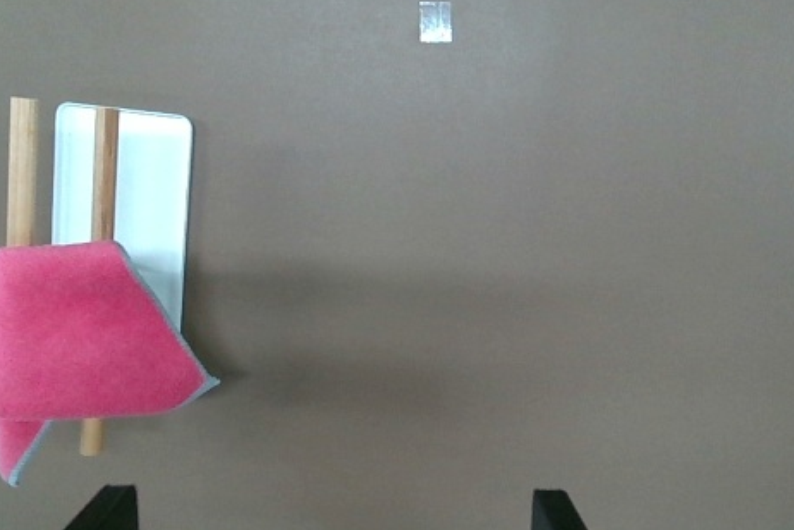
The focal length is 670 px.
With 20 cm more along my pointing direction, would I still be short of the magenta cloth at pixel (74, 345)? Yes.
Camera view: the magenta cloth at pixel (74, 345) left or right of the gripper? left
